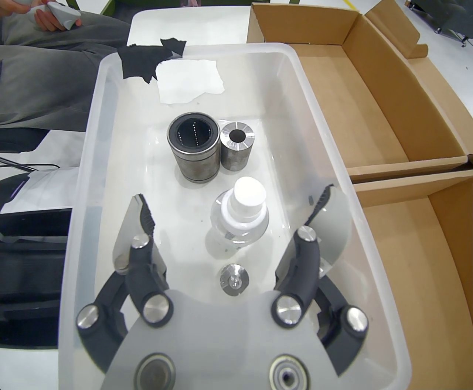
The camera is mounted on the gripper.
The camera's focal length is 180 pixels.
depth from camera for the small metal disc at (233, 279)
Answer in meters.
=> I'd estimate 0.181 m.
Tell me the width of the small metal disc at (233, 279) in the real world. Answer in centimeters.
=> My estimate is 3.0 cm.
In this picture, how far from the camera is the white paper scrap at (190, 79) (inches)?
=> Around 7.8 in.
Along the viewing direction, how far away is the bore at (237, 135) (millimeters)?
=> It's about 199 mm away.
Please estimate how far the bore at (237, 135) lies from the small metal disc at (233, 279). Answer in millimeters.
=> Around 155 mm, point to point.
